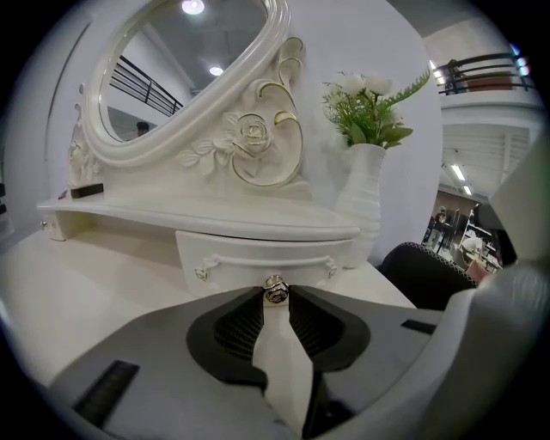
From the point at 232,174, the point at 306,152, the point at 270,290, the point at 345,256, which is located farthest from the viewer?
the point at 306,152

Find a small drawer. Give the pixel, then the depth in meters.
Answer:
(257, 255), 0.104 meters

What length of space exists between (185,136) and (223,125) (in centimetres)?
6.5

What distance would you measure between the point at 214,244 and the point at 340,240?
0.117m

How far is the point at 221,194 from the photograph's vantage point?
8.37 inches

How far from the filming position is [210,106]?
0.503ft

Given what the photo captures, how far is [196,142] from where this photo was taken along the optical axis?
0.179 metres

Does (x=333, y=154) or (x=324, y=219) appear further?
(x=333, y=154)

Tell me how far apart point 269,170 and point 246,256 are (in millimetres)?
158

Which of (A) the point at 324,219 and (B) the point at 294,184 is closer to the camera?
(A) the point at 324,219

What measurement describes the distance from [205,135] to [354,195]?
25.6 cm

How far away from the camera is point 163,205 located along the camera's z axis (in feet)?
0.355

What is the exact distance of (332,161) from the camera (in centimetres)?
25.0

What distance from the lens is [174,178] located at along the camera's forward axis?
192 millimetres

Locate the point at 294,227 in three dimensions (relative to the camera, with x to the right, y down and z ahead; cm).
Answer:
(1.6, 0.6, 10.2)

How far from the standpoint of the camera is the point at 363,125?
5.64 inches

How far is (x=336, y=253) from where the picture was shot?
0.120 m

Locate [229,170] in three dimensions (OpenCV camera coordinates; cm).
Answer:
(-7.4, -8.2, 20.1)
